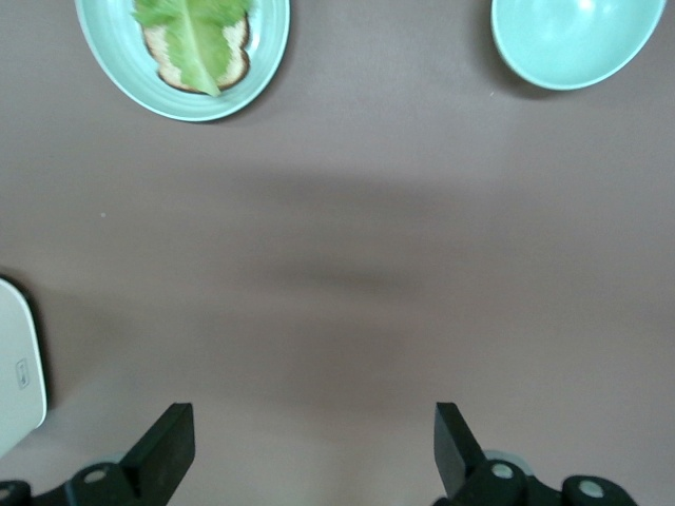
Does the TCP fall short of the blue dish at <113, 36> after 6.1 inches along its heading? Yes or no? Answer: Yes.
Does the TCP fall short of the pale green bowl at <563, 44> after 20 inches along its heading? Yes or no? Answer: No.
Sideways and up-down adjustment to point the claw at the pale green bowl at <563, 44>, in inches? Tell me briefly. Answer: 8.4 inches to the right and 9.4 inches up, roughly.
L/R offset to the blue dish at <113, 36> from the tips, in inches? Tell me briefly. Answer: About 8.2 inches to the left.
